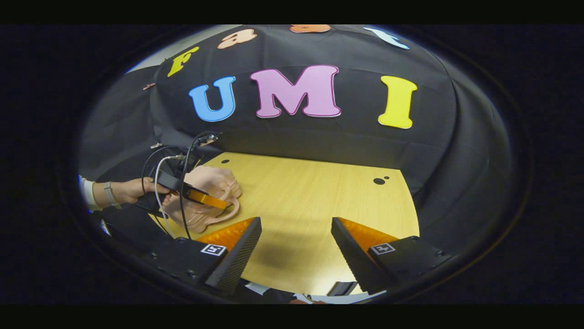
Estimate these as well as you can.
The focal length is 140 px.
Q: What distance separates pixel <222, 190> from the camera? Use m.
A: 0.415
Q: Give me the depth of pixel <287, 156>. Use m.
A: 0.752
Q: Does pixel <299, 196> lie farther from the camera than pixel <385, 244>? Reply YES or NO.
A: YES
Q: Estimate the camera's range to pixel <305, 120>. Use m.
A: 0.562
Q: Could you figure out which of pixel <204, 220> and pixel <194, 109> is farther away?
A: pixel <194, 109>
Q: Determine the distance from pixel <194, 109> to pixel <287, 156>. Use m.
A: 0.680
